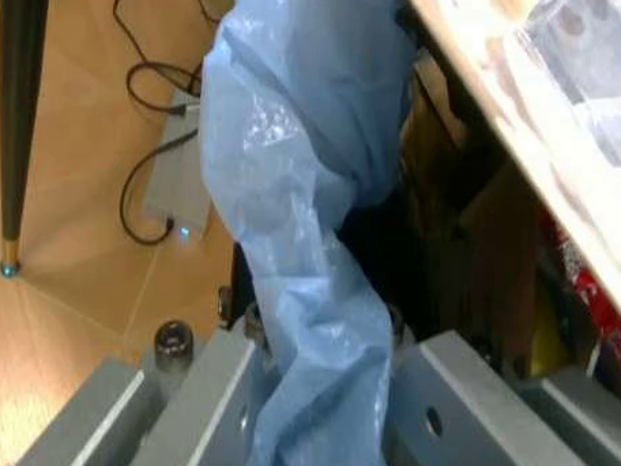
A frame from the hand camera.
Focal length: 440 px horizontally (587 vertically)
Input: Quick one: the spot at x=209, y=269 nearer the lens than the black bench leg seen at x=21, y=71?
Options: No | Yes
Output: No
